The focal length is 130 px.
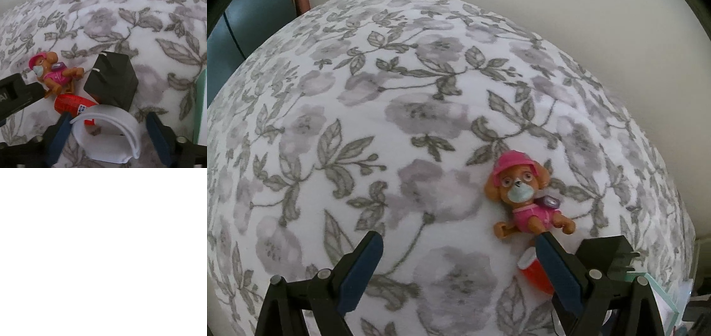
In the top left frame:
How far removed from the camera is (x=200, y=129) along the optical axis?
0.076 metres

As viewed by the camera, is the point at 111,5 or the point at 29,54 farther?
the point at 29,54

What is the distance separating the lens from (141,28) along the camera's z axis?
6.42 inches

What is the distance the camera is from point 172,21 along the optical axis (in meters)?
0.148

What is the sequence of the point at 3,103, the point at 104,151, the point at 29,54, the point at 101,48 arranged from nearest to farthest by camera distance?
the point at 3,103 < the point at 104,151 < the point at 101,48 < the point at 29,54

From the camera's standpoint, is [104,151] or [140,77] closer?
[104,151]

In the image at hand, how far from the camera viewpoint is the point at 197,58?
12.4cm

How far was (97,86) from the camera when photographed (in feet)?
0.322

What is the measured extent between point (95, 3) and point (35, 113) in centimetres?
21.9

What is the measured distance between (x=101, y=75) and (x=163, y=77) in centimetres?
7.3

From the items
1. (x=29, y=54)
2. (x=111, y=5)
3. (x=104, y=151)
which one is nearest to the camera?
(x=104, y=151)

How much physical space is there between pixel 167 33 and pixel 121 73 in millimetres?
103

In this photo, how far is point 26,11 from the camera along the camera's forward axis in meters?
0.348

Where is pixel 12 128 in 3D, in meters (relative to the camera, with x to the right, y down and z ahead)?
(-0.150, 0.076, 0.173)

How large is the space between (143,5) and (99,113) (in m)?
0.184

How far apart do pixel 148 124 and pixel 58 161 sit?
11.1 centimetres

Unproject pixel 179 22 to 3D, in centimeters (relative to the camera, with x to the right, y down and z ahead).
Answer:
(10.3, -8.2, 14.4)

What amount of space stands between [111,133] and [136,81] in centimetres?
5.8

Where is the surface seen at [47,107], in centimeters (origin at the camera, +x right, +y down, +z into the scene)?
(-7.5, 3.2, 16.5)

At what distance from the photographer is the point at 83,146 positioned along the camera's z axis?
0.117 metres

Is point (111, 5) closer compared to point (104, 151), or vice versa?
point (104, 151)

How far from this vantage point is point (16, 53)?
0.251 m

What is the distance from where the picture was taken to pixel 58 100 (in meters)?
0.139
